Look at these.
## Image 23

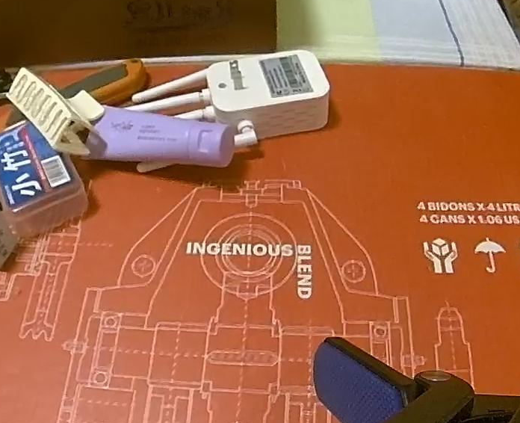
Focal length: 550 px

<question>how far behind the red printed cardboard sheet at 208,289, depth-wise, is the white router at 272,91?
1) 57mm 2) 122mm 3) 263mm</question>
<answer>1</answer>
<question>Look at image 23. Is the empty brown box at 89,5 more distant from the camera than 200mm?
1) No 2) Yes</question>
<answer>2</answer>
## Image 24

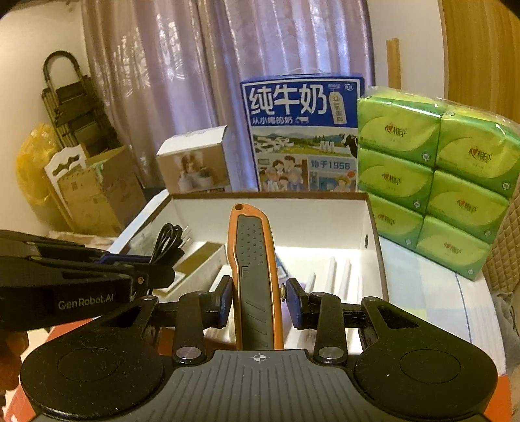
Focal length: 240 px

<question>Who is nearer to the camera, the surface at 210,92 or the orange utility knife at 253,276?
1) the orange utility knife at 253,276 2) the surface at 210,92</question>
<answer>1</answer>
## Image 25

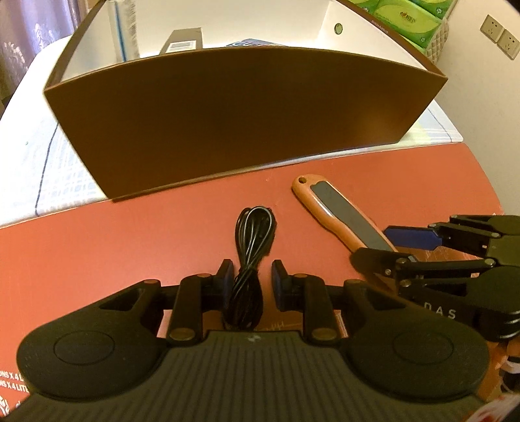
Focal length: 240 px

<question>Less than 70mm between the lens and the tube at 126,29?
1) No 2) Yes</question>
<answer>1</answer>
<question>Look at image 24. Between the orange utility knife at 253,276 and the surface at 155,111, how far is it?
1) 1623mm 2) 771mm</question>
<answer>1</answer>
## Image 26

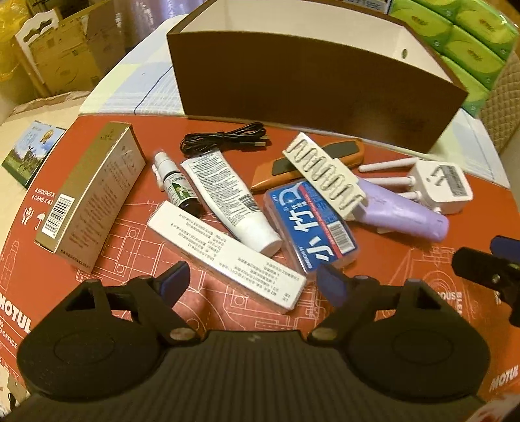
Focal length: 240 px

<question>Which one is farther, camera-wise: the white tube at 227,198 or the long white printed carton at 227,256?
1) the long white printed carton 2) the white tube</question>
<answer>2</answer>
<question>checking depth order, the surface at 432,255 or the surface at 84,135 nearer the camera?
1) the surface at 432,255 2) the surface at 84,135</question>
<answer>1</answer>
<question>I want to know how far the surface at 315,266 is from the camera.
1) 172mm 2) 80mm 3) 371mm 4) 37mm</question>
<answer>1</answer>
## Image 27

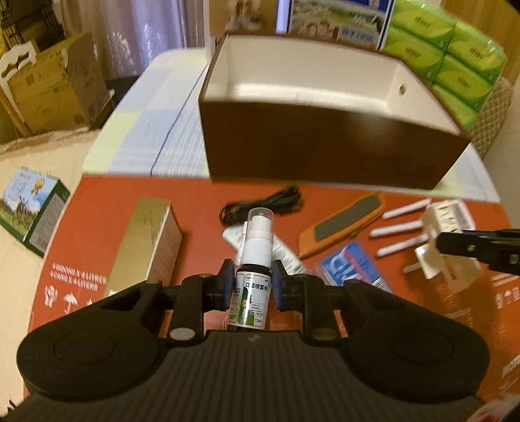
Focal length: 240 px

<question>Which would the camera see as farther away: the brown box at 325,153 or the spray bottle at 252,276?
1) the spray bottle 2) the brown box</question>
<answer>2</answer>
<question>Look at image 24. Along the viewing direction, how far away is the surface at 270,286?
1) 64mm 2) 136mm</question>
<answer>2</answer>
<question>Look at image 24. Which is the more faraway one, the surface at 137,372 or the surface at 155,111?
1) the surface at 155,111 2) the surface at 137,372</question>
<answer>1</answer>
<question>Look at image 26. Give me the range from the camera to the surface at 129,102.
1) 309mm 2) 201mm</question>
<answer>1</answer>
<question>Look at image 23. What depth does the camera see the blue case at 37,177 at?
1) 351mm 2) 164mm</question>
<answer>1</answer>
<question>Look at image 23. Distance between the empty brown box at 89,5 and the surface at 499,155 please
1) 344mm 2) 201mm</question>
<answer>1</answer>
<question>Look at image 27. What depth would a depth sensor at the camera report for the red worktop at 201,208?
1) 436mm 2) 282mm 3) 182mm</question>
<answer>2</answer>
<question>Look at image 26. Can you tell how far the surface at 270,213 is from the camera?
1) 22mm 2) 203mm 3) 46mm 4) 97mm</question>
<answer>2</answer>
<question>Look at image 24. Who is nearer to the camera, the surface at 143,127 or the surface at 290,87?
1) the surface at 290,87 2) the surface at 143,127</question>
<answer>1</answer>
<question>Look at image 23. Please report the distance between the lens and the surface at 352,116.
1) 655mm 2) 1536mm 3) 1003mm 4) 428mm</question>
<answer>4</answer>
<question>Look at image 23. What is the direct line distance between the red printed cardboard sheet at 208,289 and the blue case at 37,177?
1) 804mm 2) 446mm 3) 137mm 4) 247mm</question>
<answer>3</answer>
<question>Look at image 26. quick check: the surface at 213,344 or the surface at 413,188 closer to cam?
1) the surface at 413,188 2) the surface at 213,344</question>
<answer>2</answer>
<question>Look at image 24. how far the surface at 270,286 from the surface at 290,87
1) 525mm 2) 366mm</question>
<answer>2</answer>
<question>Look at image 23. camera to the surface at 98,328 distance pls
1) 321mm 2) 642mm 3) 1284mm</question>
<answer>1</answer>
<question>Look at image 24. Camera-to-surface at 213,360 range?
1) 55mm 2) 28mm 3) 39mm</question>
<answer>1</answer>
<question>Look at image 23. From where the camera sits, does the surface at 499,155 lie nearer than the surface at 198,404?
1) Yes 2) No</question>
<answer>2</answer>
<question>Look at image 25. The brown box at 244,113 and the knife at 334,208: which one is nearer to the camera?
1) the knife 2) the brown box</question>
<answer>2</answer>
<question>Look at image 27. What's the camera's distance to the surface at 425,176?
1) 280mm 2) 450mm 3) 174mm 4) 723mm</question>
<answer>1</answer>
